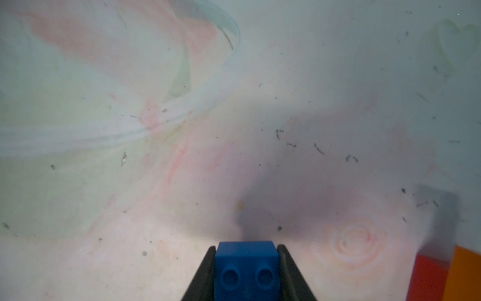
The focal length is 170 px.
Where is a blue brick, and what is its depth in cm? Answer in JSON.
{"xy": [248, 279], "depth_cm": 7.6}
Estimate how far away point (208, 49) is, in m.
0.113
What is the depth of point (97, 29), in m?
0.109
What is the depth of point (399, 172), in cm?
12.0
